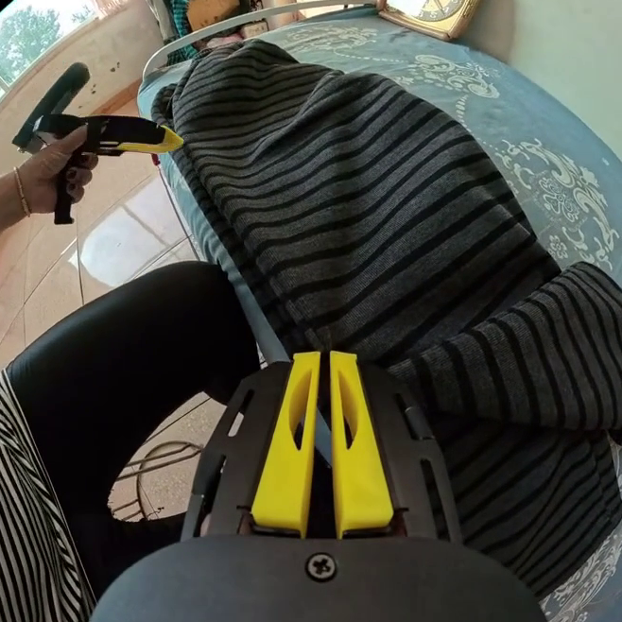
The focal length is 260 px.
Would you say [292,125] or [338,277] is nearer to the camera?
[338,277]

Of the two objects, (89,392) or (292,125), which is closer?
(89,392)

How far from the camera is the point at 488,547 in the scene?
0.485ft

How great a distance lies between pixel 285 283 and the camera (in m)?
0.253

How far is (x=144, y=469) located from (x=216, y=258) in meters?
0.923

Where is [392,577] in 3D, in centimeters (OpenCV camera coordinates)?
(1.6, 5.1, 3.2)

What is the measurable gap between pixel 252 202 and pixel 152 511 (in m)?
1.101

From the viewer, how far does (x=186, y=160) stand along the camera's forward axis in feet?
1.188

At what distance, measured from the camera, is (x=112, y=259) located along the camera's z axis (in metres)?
1.085

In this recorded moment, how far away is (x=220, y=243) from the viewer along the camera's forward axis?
0.936 ft

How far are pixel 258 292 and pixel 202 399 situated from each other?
0.717 metres

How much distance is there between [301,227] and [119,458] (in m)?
0.334

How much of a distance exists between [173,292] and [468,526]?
38.6cm

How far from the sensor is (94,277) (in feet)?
3.527

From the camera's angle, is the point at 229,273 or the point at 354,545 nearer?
the point at 354,545

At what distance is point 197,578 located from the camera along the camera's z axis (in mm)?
31

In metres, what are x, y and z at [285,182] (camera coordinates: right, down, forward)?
(-0.031, -0.157, 0.309)

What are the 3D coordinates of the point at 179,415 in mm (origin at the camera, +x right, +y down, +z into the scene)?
(-465, 343, 803)

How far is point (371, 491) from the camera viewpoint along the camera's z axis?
0.187 feet

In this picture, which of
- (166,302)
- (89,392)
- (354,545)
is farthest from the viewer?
(166,302)

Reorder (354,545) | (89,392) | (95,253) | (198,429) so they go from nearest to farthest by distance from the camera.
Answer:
(354,545) → (89,392) → (198,429) → (95,253)

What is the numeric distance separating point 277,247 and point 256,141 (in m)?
0.217

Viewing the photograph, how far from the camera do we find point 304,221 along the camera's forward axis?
0.901ft
